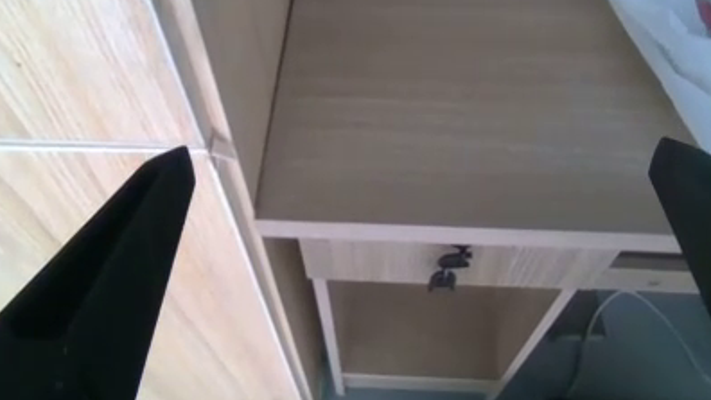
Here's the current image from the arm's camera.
Input: If I'm looking through this camera, how far away is the point at (x=20, y=146)? Answer in a sentence.
Output: In this image, the depth of the point at (x=20, y=146) is roughly 40cm.
Input: What's the z-distance of the point at (x=557, y=8) from the camera? Answer in a sentence.
Output: The point at (x=557, y=8) appears at a camera distance of 63cm.
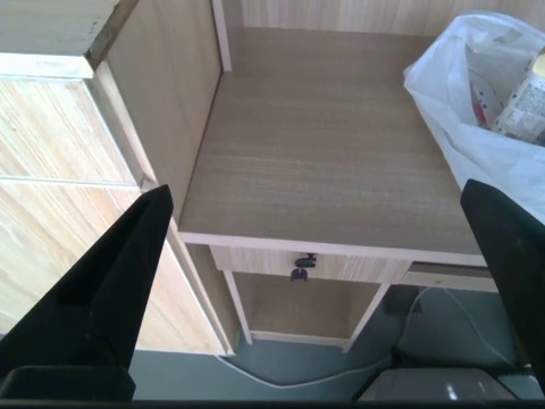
Input: If I'm looking through this camera, how far away is the point at (x=25, y=172)? Answer in a sentence.
Output: In this image, the depth of the point at (x=25, y=172) is roughly 39cm.
Input: What's the z-distance of the white shopping bag at (x=508, y=148) from the camera? Answer in a sentence.
Output: The white shopping bag at (x=508, y=148) appears at a camera distance of 45cm.
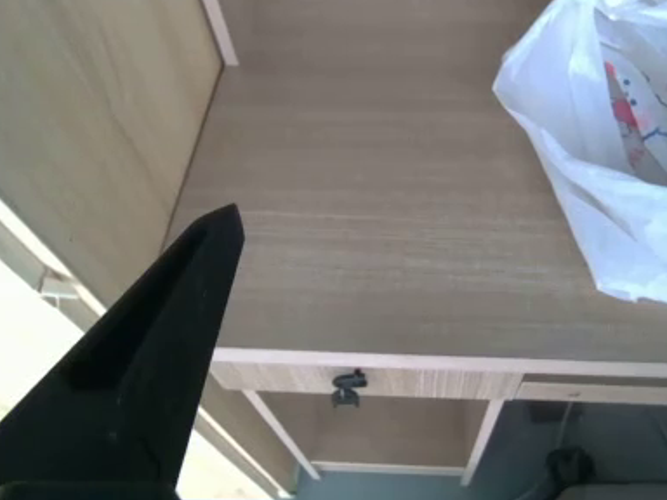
Input: If I'm looking through this camera, how far away is the white plastic shopping bag at (x=652, y=113)? Answer in a sentence.
Output: In this image, the depth of the white plastic shopping bag at (x=652, y=113) is roughly 54cm.
Input: What's the z-distance of the point at (x=353, y=245) from the camera? Answer in a sentence.
Output: The point at (x=353, y=245) appears at a camera distance of 51cm.
